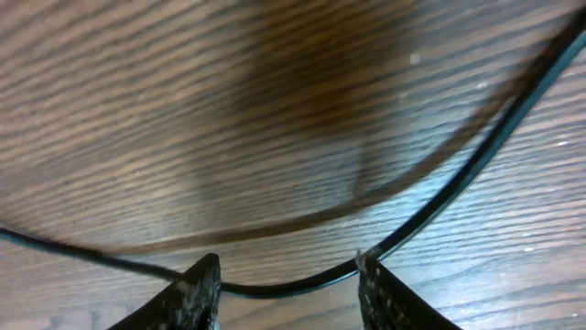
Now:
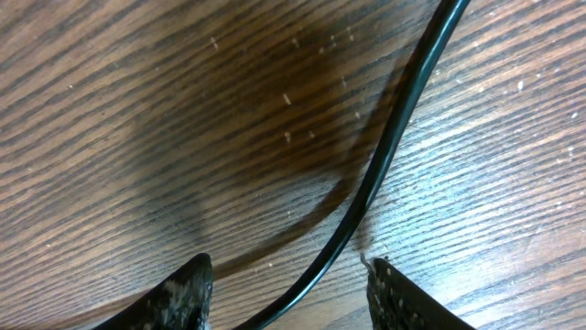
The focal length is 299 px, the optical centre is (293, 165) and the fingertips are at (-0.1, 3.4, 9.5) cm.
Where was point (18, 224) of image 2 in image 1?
[116, 149]
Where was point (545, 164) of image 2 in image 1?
out of view
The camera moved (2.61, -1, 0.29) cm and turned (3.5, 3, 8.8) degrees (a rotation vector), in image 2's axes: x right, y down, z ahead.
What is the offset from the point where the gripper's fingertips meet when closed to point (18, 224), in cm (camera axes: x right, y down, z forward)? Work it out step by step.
Match in image 1: (116, 149)
Lens distortion: small
With the camera's turn undone = (116, 149) rotated by (-3.5, -3, -8.8) degrees = (95, 196)
Disparity in x = 95 − 18 = 77 px
Pixels from centre = 95 − 293 = -198 px
Depth = (focal length × move right − pixels from centre × move ahead) / disparity = (299 × 2.61 − (-198) × 0.29) / 77 = (780.39 − (-57.42)) / 77 = 837.81 / 77 = 10.9 cm
Right of the camera ≈ -10.2 cm
Down from the camera ≈ 2.2 cm
From the fingertips = (right, down, depth) − fingertips = (-10.2, 2.2, 10.9) − (-0.1, 3.4, 9.5) = (-10.1, -1.2, 1.4) cm
Is that point where the fingertips would close? no
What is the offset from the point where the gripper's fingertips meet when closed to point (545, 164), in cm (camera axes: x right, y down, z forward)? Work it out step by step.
Match in image 1: out of view, so can't triangulate
Depth by eye ≈ 8.5 cm
Right of the camera = (x − centre x) × depth / focal length = (545 − 293) × 8.5 / 299 = 7.2 cm
Down from the camera = (y − centre y) × depth / focal length = (164 − 165) × 8.5 / 299 = 0.0 cm
From the fingertips = (right, down, depth) − fingertips = (7.2, 0.0, 8.5) − (-0.1, 3.4, 9.5) = (7.3, -3.4, -1.0) cm
Is that point where the fingertips would close? no
